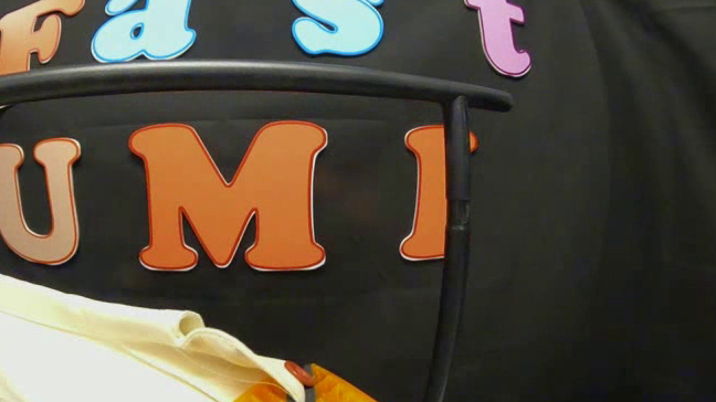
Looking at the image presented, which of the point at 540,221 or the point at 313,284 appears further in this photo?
the point at 540,221

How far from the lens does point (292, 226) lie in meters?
0.657

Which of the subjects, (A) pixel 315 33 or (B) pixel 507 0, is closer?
(A) pixel 315 33

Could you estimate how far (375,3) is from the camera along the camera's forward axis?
0.673 metres

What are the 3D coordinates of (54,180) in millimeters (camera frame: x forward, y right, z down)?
(521, -618, -49)

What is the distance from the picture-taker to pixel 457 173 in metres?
0.235

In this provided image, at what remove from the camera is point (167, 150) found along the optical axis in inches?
22.97

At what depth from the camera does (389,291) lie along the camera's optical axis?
2.378 feet

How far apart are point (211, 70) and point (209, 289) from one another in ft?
1.957

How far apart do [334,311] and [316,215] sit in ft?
0.766

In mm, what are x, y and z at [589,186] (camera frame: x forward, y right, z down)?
(864, 688, -47)

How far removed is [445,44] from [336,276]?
24.88 inches

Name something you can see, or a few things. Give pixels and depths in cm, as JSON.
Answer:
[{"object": "rail", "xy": [157, 81], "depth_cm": 13.6}]

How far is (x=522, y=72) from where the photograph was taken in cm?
77.7

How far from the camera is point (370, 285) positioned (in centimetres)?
71.3

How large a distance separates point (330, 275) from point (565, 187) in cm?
67.5

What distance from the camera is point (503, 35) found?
756mm
